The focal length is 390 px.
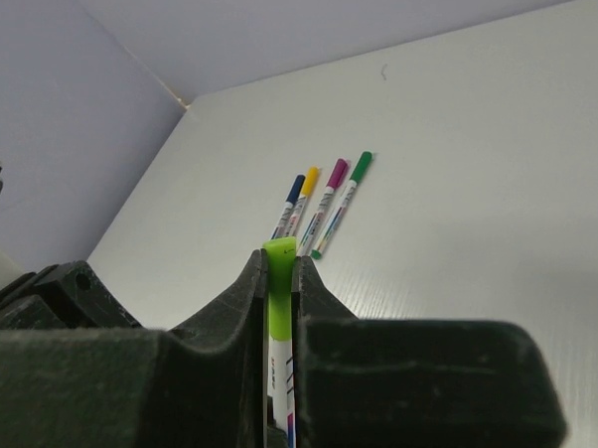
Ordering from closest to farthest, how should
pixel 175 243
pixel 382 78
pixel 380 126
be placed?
pixel 380 126 < pixel 382 78 < pixel 175 243

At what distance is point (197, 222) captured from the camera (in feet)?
1.898

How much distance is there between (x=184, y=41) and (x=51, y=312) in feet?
2.264

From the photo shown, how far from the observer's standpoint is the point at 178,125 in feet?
2.705

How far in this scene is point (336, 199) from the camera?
0.450 metres

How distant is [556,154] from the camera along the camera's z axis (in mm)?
334

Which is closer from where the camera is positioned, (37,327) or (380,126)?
(37,327)

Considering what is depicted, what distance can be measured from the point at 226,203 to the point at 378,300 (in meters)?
0.293

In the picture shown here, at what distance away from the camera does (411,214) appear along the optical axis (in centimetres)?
38.2

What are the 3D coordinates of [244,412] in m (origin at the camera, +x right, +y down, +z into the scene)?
(-0.011, 0.039, 0.082)

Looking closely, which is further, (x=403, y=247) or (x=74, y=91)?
(x=74, y=91)

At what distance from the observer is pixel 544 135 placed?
34.9 centimetres

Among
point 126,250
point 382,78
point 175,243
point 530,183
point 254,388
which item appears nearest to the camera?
point 254,388

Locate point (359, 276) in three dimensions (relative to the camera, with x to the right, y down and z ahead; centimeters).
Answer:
(5.8, 5.0, 37.5)

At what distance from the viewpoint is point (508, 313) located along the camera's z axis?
288 mm

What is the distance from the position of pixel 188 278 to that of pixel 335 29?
41.6cm

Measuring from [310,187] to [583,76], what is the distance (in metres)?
0.296

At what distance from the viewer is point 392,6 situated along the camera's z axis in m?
0.507

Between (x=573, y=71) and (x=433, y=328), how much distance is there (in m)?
0.450

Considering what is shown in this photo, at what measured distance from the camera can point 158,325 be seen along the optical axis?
1.628ft

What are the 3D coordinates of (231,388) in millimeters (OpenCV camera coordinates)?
(-12, 29, 69)

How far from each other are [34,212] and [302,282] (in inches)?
29.45

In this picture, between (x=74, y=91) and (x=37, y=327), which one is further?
(x=74, y=91)
